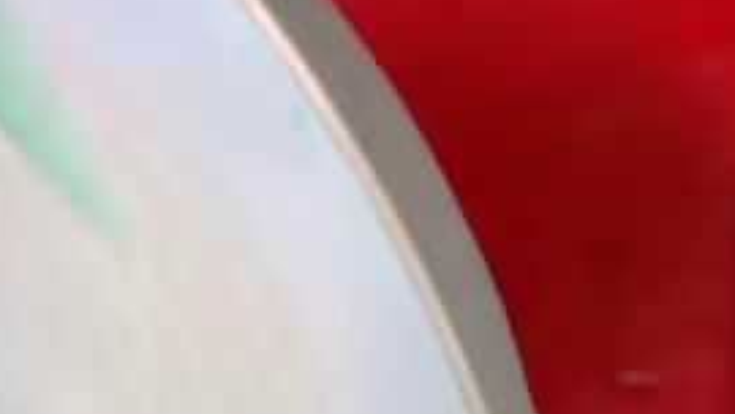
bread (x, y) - No bread in view.
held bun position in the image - Held bun not found.
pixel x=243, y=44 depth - 4.1 inches.
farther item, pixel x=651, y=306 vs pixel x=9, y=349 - Pixel x=651, y=306.
